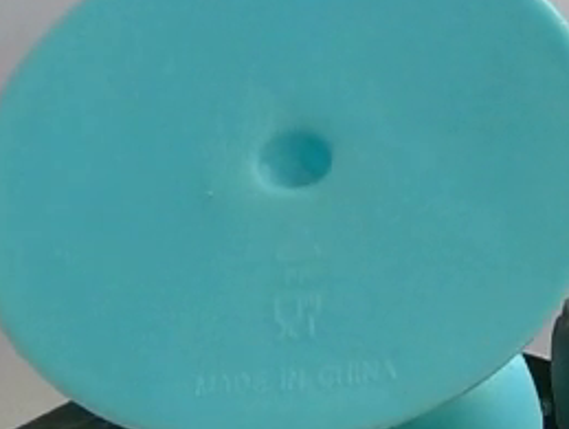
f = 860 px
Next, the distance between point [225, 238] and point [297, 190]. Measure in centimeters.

0.9 cm

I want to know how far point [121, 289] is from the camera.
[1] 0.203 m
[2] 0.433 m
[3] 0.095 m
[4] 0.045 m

3

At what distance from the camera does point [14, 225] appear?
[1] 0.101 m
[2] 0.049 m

1

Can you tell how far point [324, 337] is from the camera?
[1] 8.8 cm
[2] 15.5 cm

1

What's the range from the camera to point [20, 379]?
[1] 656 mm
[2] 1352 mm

1

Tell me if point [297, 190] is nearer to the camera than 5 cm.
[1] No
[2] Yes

1

